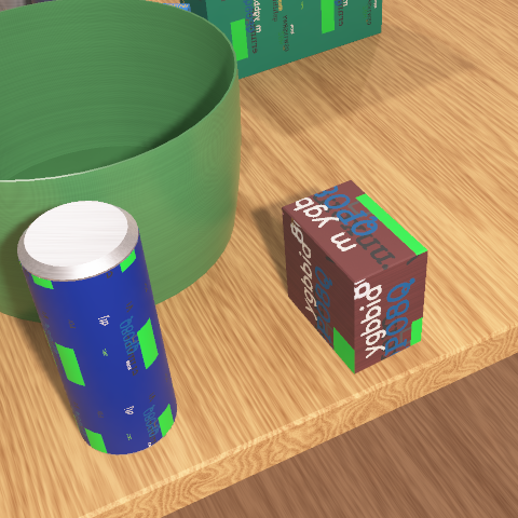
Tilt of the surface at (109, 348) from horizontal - 90 degrees
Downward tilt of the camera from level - 42 degrees
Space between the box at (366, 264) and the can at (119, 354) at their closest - 9.4 cm
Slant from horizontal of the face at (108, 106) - 81 degrees
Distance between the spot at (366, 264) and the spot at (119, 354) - 13.4 cm
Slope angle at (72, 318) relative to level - 90 degrees
